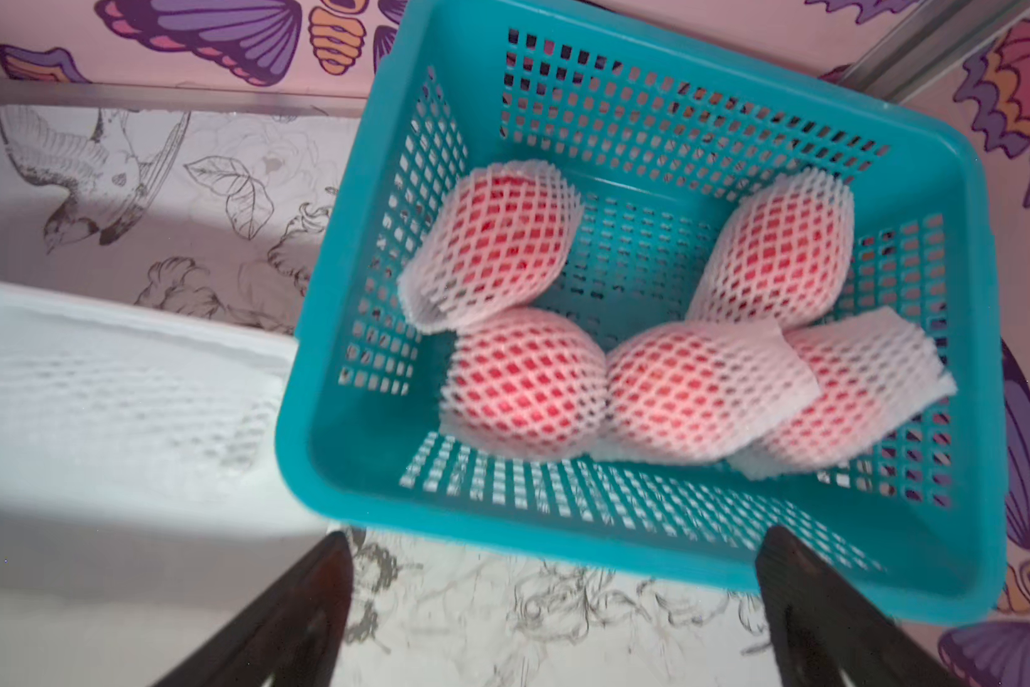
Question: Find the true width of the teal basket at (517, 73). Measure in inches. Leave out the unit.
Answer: 14.0

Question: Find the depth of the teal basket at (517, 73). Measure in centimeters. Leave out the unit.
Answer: 26.2

